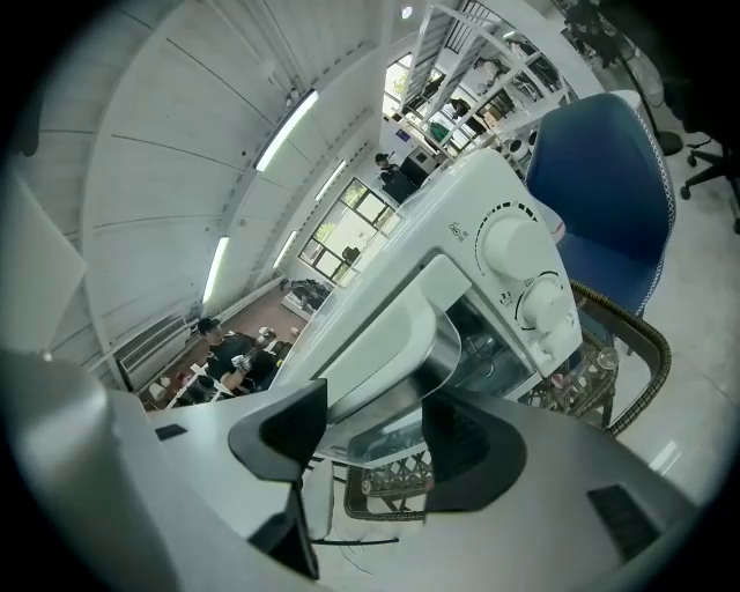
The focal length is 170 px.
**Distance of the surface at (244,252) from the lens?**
10.4 feet.

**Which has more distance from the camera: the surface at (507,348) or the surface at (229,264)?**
The surface at (229,264).

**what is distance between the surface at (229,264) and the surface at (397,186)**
11.4 feet.

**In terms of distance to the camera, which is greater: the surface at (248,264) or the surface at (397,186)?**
The surface at (248,264).

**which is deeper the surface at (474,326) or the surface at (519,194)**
The surface at (474,326).

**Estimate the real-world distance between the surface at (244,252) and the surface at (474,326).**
14.0 feet.

